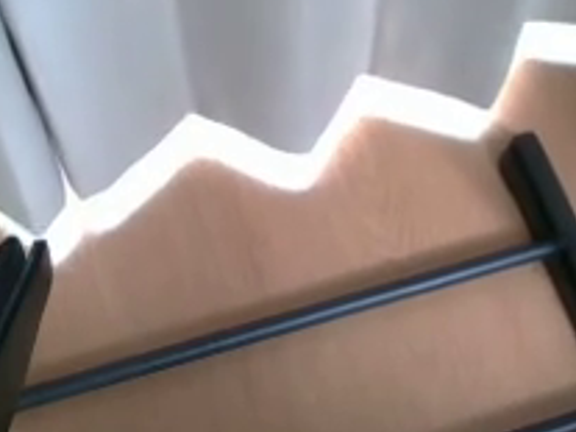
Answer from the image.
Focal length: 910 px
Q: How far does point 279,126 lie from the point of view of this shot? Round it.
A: ~0.89 m
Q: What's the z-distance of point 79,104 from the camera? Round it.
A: ~0.75 m
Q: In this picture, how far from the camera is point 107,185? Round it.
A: ~0.87 m
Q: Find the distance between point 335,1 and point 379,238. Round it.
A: ~0.23 m
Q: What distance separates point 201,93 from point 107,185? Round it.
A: ~0.12 m
